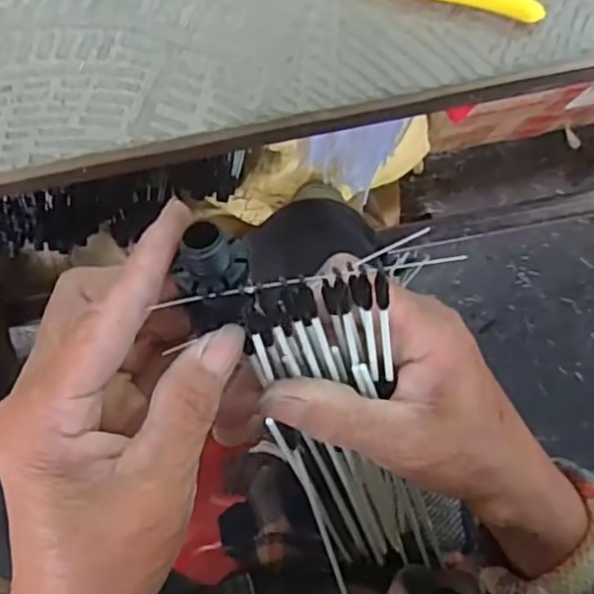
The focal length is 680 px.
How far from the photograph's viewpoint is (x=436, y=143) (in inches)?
42.55

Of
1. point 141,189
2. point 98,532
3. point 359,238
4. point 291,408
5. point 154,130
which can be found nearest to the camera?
point 98,532

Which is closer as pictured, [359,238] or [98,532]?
[98,532]

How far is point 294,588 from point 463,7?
34.3cm

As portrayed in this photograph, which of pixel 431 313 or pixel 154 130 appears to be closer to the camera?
pixel 431 313

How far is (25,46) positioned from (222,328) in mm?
179

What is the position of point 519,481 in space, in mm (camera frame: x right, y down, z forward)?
(82, 68, 263)

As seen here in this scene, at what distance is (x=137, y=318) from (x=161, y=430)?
0.111ft

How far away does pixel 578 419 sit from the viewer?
3.649ft

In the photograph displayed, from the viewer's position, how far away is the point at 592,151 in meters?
1.169

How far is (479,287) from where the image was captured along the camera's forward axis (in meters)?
1.121

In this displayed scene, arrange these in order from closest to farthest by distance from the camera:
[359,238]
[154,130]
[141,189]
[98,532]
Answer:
[98,532] → [154,130] → [359,238] → [141,189]

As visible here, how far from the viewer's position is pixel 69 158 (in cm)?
29.2

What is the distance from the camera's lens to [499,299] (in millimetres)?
1126

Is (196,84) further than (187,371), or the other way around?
(196,84)

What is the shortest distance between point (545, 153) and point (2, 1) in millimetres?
1065

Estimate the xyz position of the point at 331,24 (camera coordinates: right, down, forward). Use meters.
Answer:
(0.015, -0.125, 0.307)

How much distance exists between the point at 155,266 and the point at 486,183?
3.473ft

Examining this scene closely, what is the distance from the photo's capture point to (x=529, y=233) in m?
1.151

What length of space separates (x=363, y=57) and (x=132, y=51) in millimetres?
105

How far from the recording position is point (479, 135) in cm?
112.7

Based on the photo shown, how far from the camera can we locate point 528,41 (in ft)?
1.023

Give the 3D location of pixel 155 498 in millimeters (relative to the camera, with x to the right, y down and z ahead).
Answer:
(-41, 58, 195)
